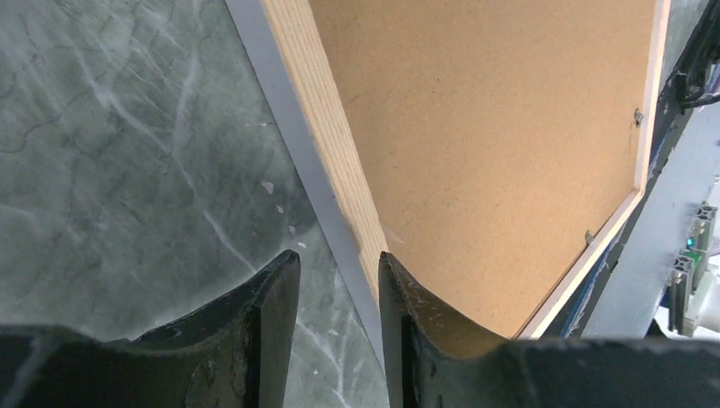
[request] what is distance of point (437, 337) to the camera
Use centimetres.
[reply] about 7.3 centimetres
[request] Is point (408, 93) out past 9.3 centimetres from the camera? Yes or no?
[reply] yes
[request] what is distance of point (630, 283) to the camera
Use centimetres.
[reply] about 57.1 centimetres
